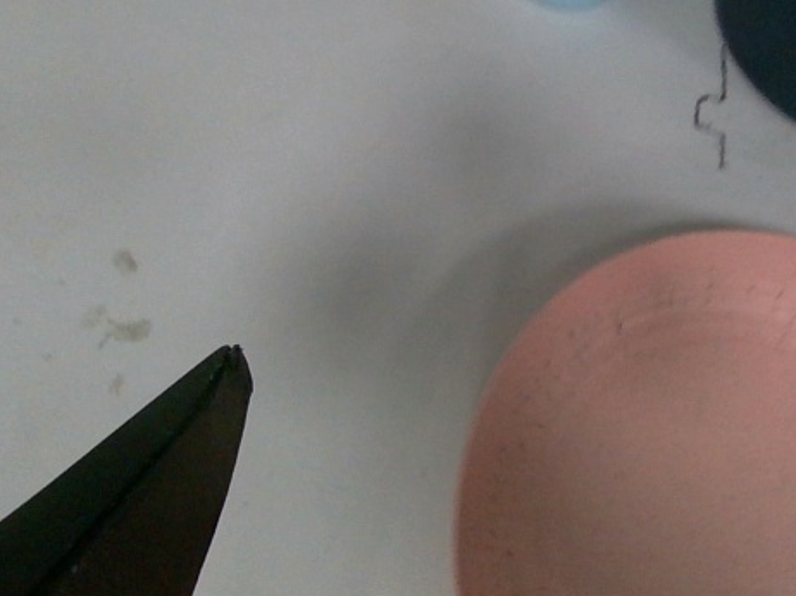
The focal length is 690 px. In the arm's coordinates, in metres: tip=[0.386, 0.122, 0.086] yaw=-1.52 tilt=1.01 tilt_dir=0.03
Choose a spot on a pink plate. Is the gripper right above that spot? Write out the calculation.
Pink plate: at (729, 422)
Going straight down, the gripper lands at: (446, 486)
Gap right in the picture ≈ 0.112 m
Gap up in the picture ≈ 0.025 m
Picture right, in the arm's axes = (cos(yaw), sin(yaw)) = (cos(-1.52), sin(-1.52)) = (0.051, -0.999)
Picture up, in the arm's axes = (-sin(yaw), cos(yaw)) = (0.999, 0.051)
Move = gap right * picture right + gap up * picture up = 0.112 * (0.051, -0.999) + 0.025 * (0.999, 0.051) = (0.031, -0.111) m
Goal = tip + move = (0.386, 0.122) + (0.031, -0.111) = (0.417, 0.011) m
Distance to move = sqrt(0.031^2 + (-0.111)^2) = 0.115 m
Lined up (within 0.02 m)? 0.115 >= 0.02, so no
